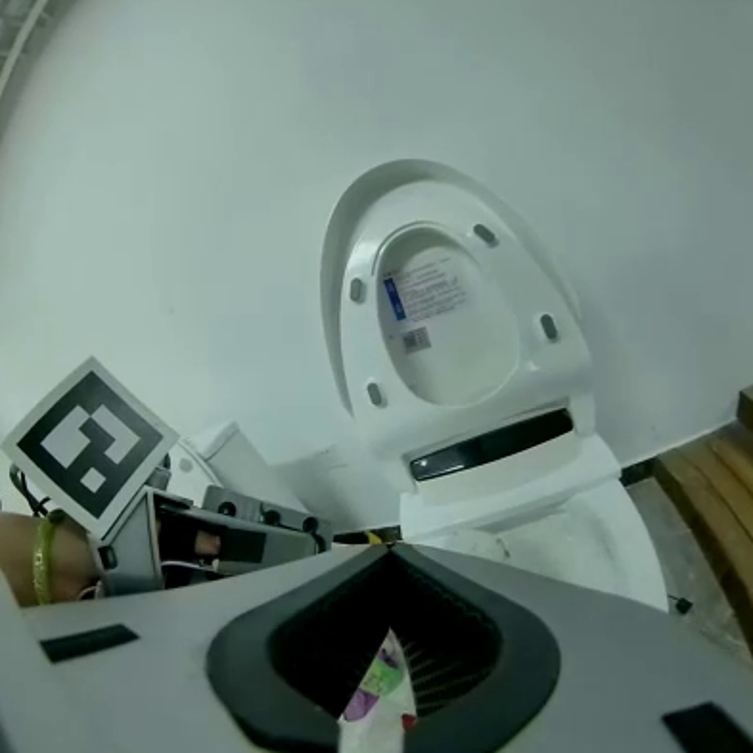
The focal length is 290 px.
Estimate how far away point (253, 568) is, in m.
0.15
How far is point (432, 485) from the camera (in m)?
0.52
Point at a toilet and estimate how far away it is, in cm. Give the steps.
Pixel: (458, 353)
Edge pixels: (359, 437), (590, 366)
Size in the image = sqrt((590 - 359)^2 + (437 - 366)^2) = 242 px
Actual size: about 39.7 cm
Depth = focal length * actual size / size in the image = 290 * 39.7 / 242 = 47.6 cm
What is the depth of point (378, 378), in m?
0.48
